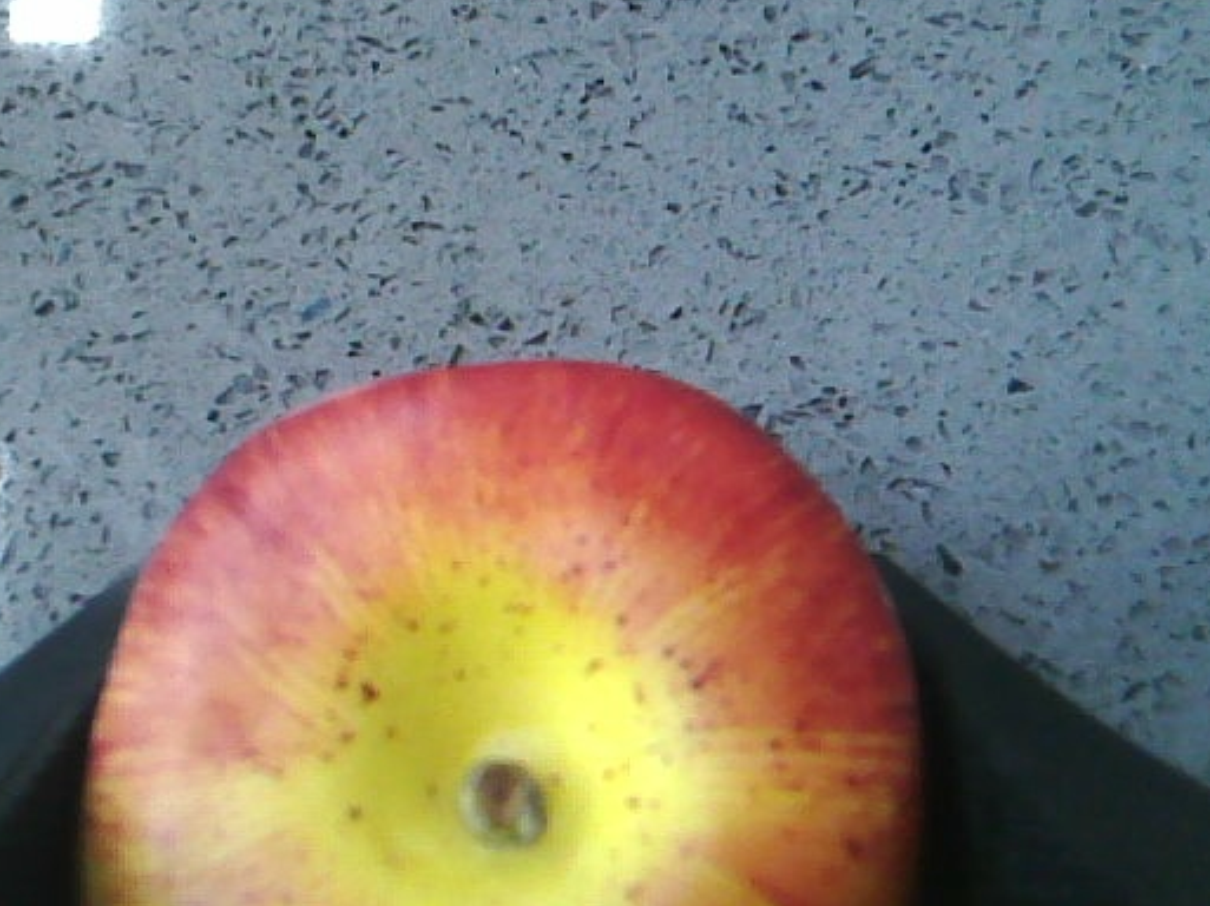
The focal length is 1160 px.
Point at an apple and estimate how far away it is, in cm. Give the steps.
Location: (505, 652)
Edges: (114, 653), (906, 653)
Span in pixels = 906 - 114 = 792 px
Physical span ≈ 5.6 cm
Distance = focal length × physical span / span in pixels = 1160 × 5.6 / 792 = 8.2 cm
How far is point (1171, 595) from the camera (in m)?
0.148
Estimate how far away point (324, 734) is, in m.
0.076
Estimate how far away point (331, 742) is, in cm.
7.6
